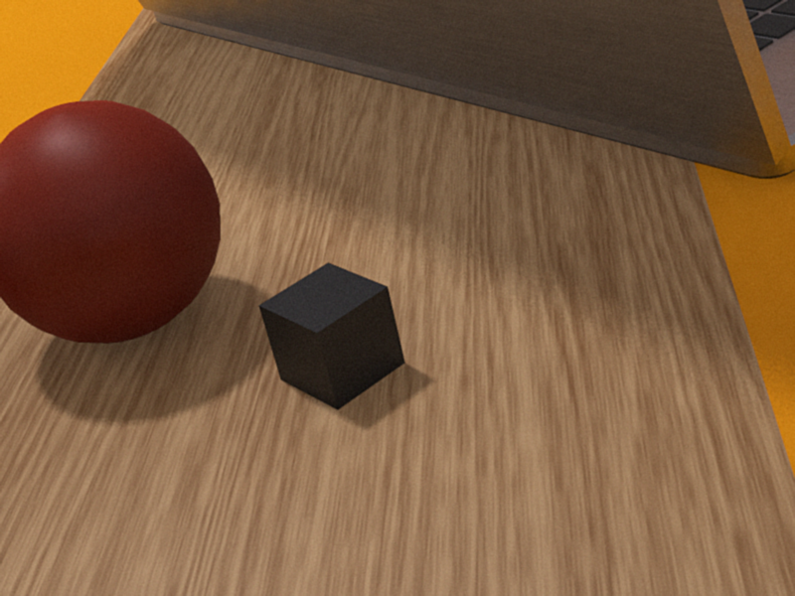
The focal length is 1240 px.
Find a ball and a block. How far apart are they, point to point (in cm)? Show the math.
Ball: at (103, 222), depth ≈ 31.0 cm
Block: at (333, 334), depth ≈ 29.6 cm
Offset across the image ≈ 6.4 cm
Depth offset = 31.0 - 29.6 = 1.4 cm
Straight-line distance = sqrt(offset across the image^2 + depth offset^2) = sqrt(6.4^2 + 1.4^2) = 6.6 cm
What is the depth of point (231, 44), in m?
0.553
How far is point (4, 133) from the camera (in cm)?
51.3
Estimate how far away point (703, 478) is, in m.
0.259
